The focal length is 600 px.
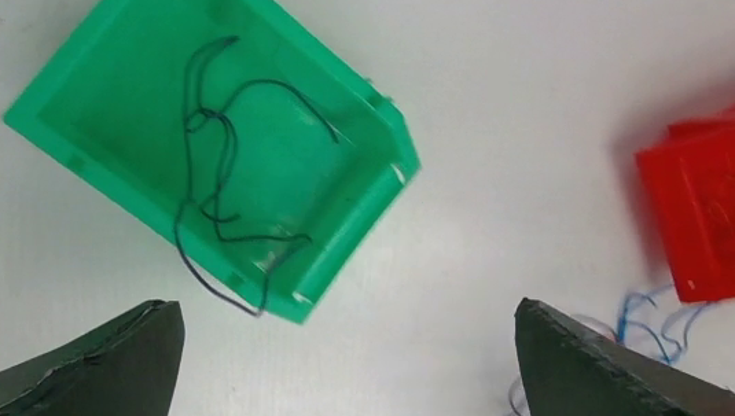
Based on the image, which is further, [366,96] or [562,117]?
[562,117]

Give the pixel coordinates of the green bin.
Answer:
(92, 98)

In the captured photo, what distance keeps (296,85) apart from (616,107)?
0.785ft

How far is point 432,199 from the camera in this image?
1.320ft

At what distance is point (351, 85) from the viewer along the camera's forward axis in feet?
0.96

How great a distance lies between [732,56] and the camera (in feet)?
1.52

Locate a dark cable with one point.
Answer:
[217,168]

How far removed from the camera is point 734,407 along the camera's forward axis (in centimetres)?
8.1

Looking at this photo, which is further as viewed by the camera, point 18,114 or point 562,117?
point 562,117

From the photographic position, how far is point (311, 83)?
325 mm

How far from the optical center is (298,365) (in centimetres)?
38.1

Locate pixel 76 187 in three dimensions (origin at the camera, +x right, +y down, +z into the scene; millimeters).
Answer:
(-167, -12, 332)

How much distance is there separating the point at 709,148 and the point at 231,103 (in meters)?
0.32

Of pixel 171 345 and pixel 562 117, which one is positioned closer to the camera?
pixel 171 345

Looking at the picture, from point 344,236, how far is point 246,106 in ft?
0.32

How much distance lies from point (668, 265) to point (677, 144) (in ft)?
0.33

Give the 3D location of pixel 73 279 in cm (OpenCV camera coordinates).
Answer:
(-17.2, 4.1, 33.6)

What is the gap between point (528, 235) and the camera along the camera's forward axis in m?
0.42

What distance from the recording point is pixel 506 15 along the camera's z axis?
1.340 ft
